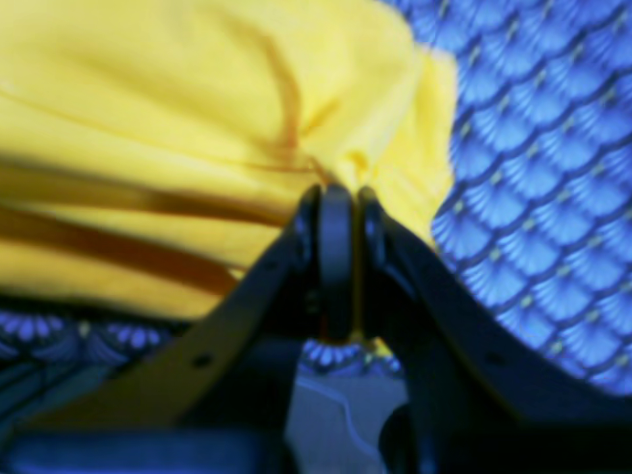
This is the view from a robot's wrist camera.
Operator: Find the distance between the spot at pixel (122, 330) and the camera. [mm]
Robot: 153 mm, roughly.
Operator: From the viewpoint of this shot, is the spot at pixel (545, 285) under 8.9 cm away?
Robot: no
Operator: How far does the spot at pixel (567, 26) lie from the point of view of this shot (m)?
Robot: Maybe 0.180 m.
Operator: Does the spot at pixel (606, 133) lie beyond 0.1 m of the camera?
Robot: yes
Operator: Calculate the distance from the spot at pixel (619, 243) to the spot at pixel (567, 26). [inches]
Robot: It's about 4.8 in.
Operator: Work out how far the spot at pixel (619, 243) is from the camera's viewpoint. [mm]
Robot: 177 mm or so.
